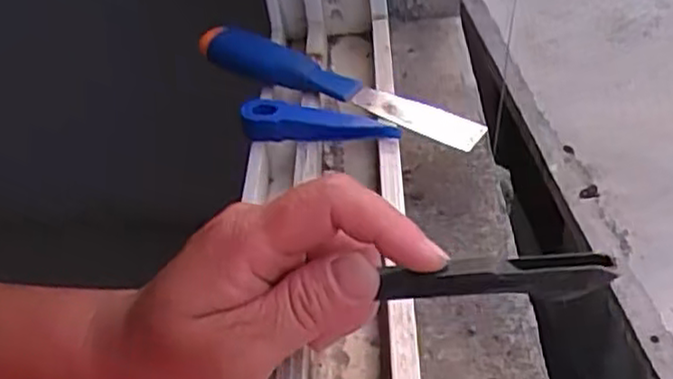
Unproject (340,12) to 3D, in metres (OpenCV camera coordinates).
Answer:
(0.003, -0.121, 0.493)

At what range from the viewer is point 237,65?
1.407 ft

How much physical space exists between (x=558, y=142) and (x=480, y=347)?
2542 mm

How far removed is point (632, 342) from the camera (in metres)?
2.374

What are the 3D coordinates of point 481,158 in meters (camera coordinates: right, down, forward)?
(0.082, -0.017, 0.402)

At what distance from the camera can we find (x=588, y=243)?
2.608 m

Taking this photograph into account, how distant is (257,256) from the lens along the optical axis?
0.232 metres

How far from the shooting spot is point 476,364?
0.303 meters

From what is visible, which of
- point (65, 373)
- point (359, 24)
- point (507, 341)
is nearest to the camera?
point (65, 373)

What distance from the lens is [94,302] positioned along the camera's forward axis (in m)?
0.286

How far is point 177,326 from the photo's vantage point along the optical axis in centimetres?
23.2

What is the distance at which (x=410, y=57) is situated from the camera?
0.495 m

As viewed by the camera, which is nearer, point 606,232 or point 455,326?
point 455,326

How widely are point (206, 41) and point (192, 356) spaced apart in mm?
255

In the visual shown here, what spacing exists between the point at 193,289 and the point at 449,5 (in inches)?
13.09

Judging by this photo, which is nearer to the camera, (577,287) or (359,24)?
(577,287)

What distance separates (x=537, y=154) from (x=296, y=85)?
8.431ft

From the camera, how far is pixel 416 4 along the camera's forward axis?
0.513 meters

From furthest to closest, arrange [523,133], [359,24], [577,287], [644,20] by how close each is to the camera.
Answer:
[523,133] → [644,20] → [359,24] → [577,287]

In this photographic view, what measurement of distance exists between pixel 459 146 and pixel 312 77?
9.5cm

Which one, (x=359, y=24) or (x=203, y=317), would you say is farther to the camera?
(x=359, y=24)

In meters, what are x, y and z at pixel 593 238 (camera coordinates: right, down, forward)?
(0.947, 0.180, 2.627)
